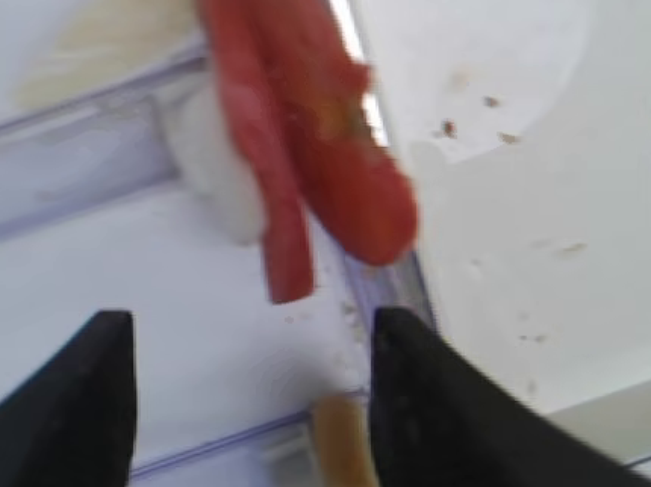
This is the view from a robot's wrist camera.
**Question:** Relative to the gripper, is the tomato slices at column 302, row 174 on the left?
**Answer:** no

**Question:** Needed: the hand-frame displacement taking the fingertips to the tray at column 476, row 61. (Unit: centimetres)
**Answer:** right by 6.9 cm / up by 2.5 cm / forward by 12.1 cm

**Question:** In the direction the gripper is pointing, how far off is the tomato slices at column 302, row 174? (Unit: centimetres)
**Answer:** around 7.0 cm

